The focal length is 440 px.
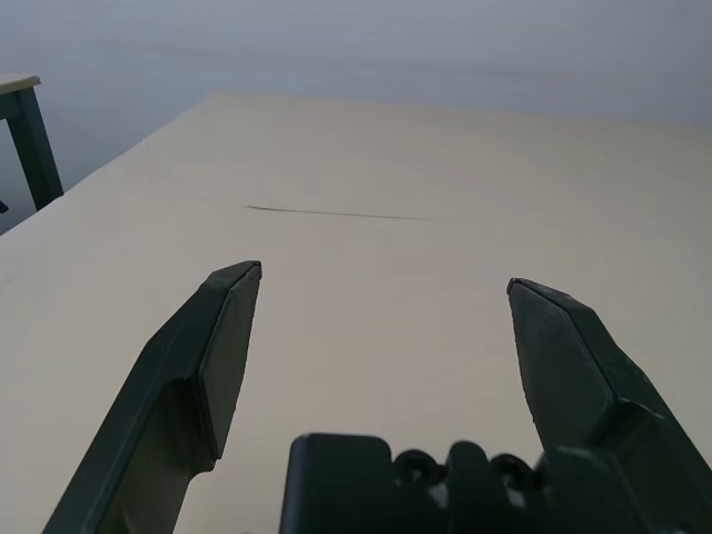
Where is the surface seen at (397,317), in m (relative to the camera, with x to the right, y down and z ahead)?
(0.028, 0.032, 0.286)

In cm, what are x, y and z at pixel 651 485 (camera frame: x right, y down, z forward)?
(4.8, 3.5, 7.0)

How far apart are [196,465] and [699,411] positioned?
0.806 ft

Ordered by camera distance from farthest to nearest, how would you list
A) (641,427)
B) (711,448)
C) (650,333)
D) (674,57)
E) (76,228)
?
1. (674,57)
2. (76,228)
3. (650,333)
4. (711,448)
5. (641,427)

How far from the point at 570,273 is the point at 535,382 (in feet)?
0.855

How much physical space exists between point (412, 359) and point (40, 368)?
0.678 feet

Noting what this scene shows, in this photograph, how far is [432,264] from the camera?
13.53 inches

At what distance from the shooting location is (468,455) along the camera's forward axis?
0.207ft

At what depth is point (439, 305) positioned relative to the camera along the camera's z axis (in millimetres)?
297

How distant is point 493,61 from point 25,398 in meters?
0.792

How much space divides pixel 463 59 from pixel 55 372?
29.72 inches

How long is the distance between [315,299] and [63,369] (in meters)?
0.150

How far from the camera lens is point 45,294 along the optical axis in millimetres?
306

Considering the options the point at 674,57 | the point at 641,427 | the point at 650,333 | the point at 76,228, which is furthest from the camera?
the point at 674,57

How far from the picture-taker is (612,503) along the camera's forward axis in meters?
0.058

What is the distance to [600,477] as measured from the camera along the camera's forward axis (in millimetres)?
61

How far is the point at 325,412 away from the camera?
0.219 metres

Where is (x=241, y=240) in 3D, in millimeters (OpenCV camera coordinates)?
(-96, -24, 375)

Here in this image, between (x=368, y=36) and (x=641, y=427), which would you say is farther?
(x=368, y=36)

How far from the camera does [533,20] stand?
0.719 meters

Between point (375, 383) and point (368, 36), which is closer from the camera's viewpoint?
point (375, 383)

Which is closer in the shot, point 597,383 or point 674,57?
point 597,383

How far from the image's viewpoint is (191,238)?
378 mm
